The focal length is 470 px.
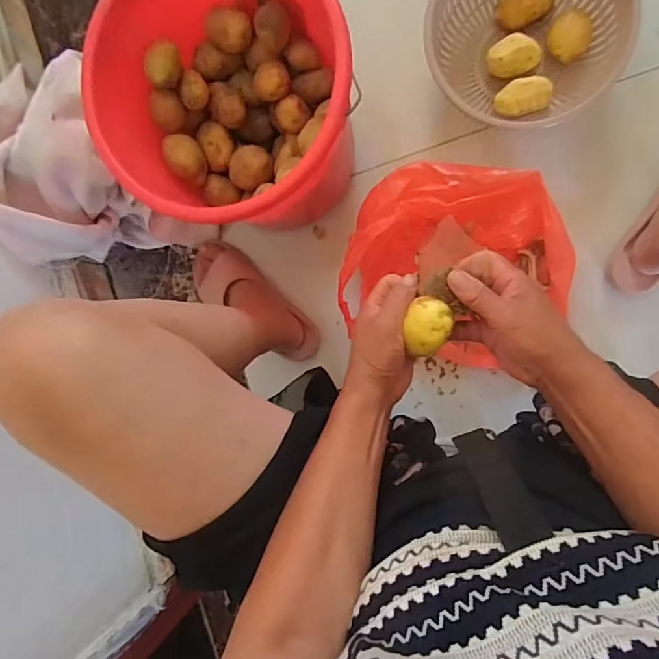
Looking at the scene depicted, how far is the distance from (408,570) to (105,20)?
2.038ft

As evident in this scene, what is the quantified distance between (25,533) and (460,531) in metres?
0.51

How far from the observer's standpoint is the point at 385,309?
1.327 feet

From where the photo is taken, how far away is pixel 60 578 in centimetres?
58.6

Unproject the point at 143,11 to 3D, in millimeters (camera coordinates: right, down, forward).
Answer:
(-204, -352, 570)

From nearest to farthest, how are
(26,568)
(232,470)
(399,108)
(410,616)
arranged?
(410,616) → (232,470) → (26,568) → (399,108)

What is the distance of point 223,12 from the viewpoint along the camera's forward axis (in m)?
0.60

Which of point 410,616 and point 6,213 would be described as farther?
point 6,213

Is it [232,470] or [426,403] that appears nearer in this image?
[232,470]

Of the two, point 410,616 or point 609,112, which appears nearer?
point 410,616

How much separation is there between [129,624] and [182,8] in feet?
2.53

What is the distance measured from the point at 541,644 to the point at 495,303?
0.767ft

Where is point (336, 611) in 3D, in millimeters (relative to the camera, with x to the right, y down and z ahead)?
(6, 203, 327)

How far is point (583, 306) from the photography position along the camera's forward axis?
26.72 inches

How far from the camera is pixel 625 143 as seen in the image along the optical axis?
0.65 metres

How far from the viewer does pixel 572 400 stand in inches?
13.49

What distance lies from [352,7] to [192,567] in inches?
38.53

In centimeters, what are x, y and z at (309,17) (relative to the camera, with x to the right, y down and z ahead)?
(-2.0, -35.8, 57.6)

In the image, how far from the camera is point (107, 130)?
0.57 meters

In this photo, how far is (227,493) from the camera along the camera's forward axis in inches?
13.99

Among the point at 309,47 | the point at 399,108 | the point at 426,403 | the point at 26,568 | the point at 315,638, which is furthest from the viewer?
the point at 399,108

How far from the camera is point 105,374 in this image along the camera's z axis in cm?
31.0

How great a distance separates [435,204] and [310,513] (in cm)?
45.4
